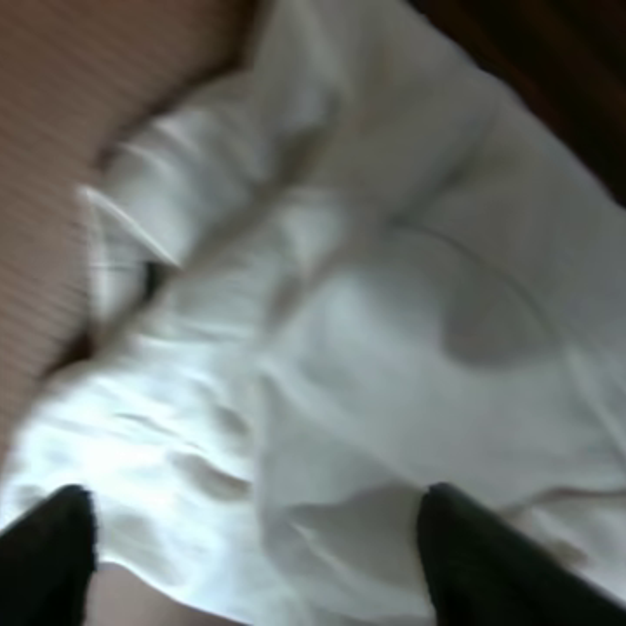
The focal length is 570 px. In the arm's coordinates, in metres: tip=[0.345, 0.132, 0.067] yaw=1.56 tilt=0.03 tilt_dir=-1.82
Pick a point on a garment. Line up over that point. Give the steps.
Garment: pixel (425, 322)
Going straight down, the gripper lands at: (261, 368)
Gap right in the picture ~ 0.037 m
Gap up in the picture ~ 0.015 m
Picture right, in the arm's axes = (cos(yaw), sin(yaw)) = (cos(1.56), sin(1.56)) = (0.011, 1.000)
Picture up, in the arm's axes = (-sin(yaw), cos(yaw)) = (-1.000, 0.011)
Move = gap right * picture right + gap up * picture up = 0.037 * (0.011, 1.000) + 0.015 * (-1.000, 0.011) = (-0.015, 0.037) m
New position = tip + move = (0.345, 0.132) + (-0.015, 0.037) = (0.330, 0.169) m
Length of the move = sqrt((-0.015)**2 + 0.037**2) = 0.040 m
Lined up to begin with (within 0.02 m)? 0.040 >= 0.02, so no
